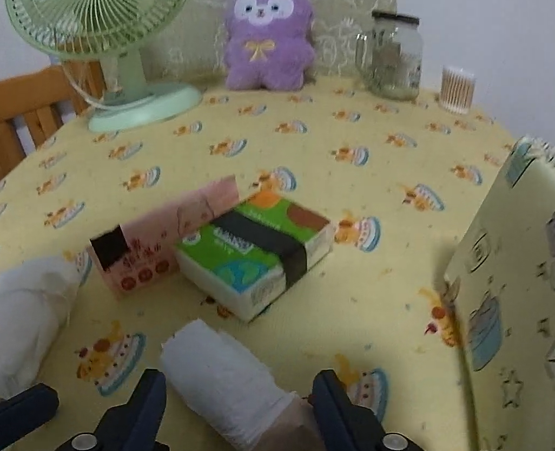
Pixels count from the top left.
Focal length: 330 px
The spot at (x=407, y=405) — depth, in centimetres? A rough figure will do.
12 cm
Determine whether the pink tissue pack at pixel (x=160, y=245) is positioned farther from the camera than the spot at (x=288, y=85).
Nope
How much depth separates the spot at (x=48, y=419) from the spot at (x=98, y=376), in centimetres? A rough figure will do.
3 cm
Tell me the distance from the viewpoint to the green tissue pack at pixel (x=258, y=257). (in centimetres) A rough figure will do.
16 cm
